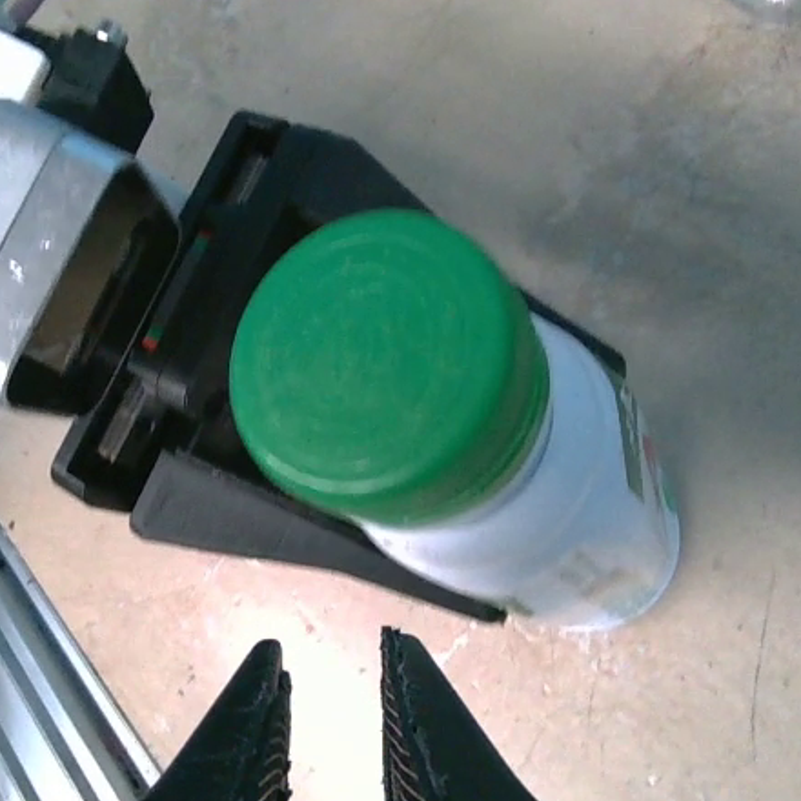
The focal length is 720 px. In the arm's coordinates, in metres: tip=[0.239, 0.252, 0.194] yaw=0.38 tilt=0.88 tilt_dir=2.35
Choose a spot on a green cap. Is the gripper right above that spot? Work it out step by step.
Green cap: pixel (390, 381)
Where the gripper would land: (563, 659)
Gap right in the image ~ 0.016 m, ignoring height (the point only appears left of the landing spot because of the viewpoint)
Gap up in the image ~ 0.034 m
Image right, in the arm's axes = (cos(yaw), sin(yaw)) = (cos(0.38), sin(0.38)) = (0.929, 0.371)
Image up, in the arm's axes = (-sin(yaw), cos(yaw)) = (-0.371, 0.929)
Move = gap right * image right + gap up * image up = 0.016 * (0.929, 0.371) + 0.034 * (-0.371, 0.929) = (0.002, 0.038) m
Goal = tip + move = (0.239, 0.252) + (0.002, 0.038) = (0.241, 0.290) m
Length of the move = sqrt(0.002**2 + 0.038**2) = 0.038 m
Lined up (within 0.02 m)? 0.038 >= 0.02, so no
